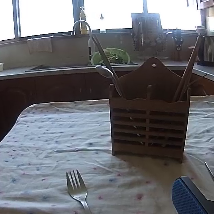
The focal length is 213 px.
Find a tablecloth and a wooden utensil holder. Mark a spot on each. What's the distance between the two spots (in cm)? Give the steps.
Tablecloth: at (41, 152), depth ≈ 43.7 cm
Wooden utensil holder: at (149, 125), depth ≈ 36.7 cm
Gap in the image plane ≈ 21.2 cm
Depth gap = 43.7 − 36.7 = 7.0 cm
Total distance = √(gap in the image plane² + depth gap²) = √(21.2² + 7.0²) = 22.3 cm
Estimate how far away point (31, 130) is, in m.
0.563
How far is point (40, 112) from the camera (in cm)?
69.9
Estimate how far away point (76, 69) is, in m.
1.381
